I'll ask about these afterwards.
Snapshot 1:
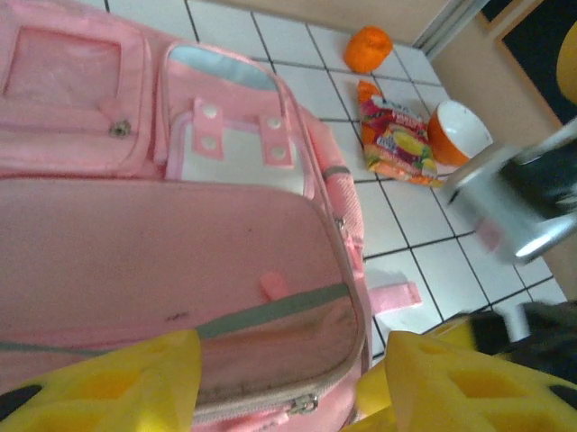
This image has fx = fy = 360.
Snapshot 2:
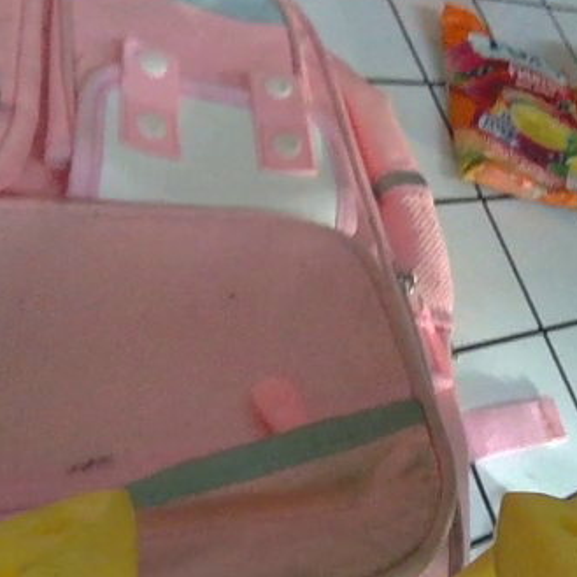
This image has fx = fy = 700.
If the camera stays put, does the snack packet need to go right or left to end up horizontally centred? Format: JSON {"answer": "left"}
